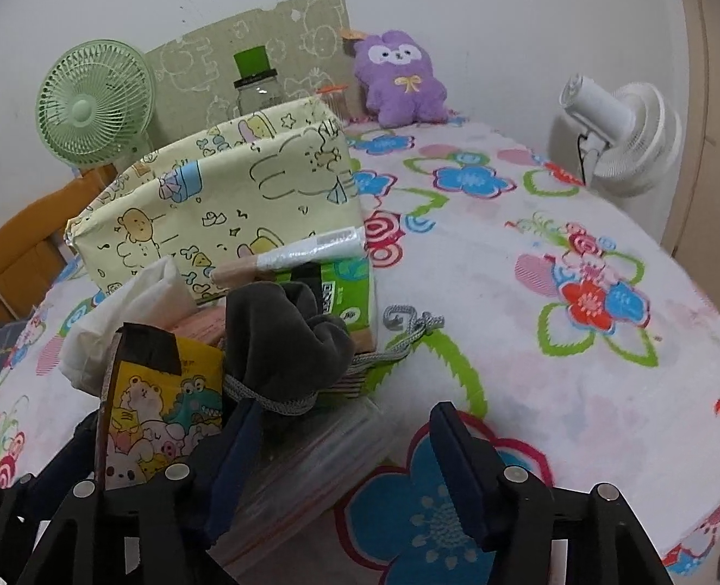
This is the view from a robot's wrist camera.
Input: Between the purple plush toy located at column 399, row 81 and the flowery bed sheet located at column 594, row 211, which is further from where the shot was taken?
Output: The purple plush toy
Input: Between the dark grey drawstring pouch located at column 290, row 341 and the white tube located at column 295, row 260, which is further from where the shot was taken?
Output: The white tube
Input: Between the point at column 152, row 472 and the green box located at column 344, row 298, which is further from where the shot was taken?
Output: The green box located at column 344, row 298
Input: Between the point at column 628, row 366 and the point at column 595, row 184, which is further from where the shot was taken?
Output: The point at column 595, row 184
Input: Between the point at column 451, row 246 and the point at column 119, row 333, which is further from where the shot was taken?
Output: The point at column 451, row 246
